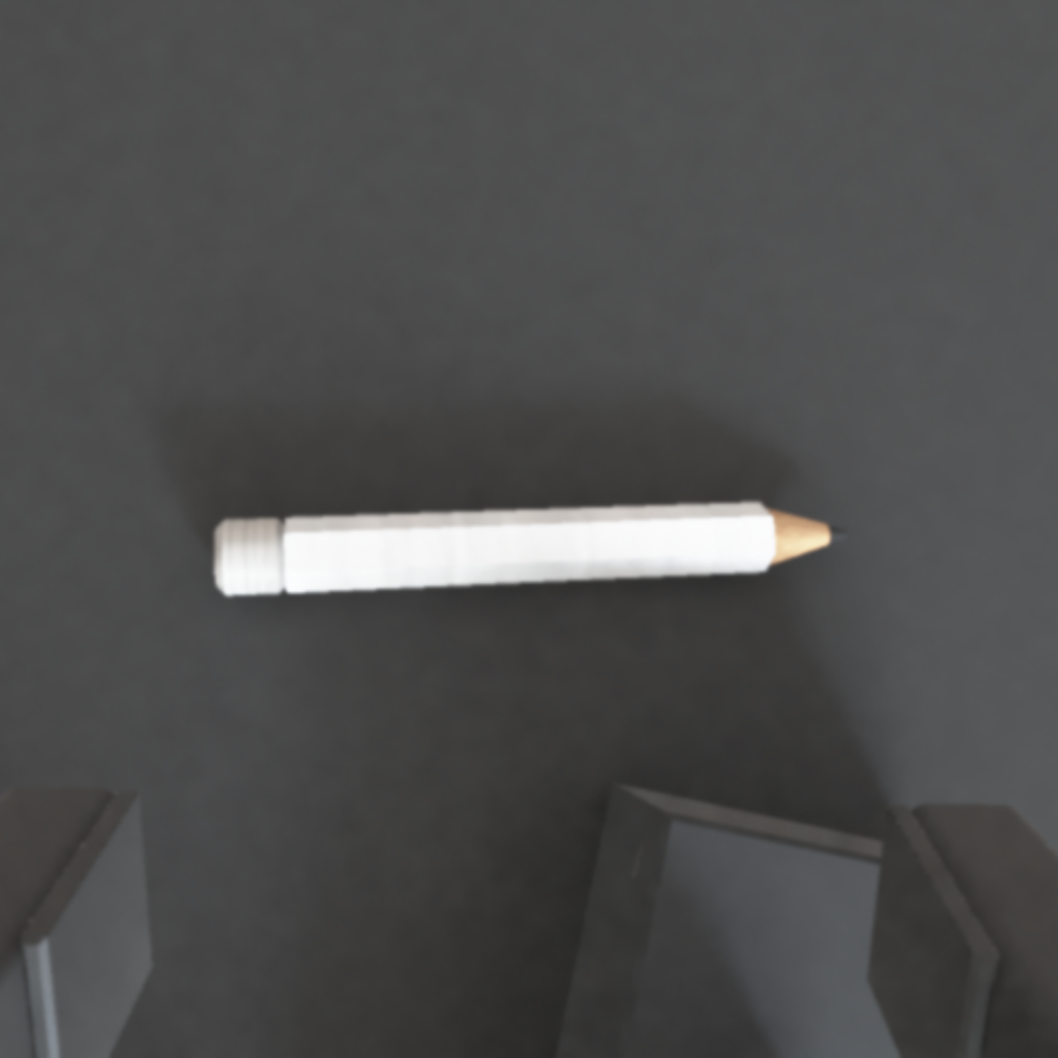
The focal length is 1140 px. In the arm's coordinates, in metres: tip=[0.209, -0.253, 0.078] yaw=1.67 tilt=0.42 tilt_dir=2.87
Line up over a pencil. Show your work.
Pencil: at (506, 546)
Where the gripper would land: (443, 789)
Gap right in the image ≈ 0.006 m
Gap up in the image ≈ 0.032 m
Image right, in the arm's axes = (cos(yaw), sin(yaw)) = (cos(1.67), sin(1.67)) = (-0.099, 0.995)
Image up, in the arm's axes = (-sin(yaw), cos(yaw)) = (-0.995, -0.099)
Move = gap right · image right + gap up · image up = 0.006 · (-0.099, 0.995) + 0.032 · (-0.995, -0.099) = (-0.032, 0.003) m
New position = tip + move = (0.209, -0.253) + (-0.032, 0.003) = (0.177, -0.250) m
Length of the move = √((-0.032)² + 0.003²) = 0.032 m
Lined up already (within 0.02 m)? 0.032 ≥ 0.02, so no
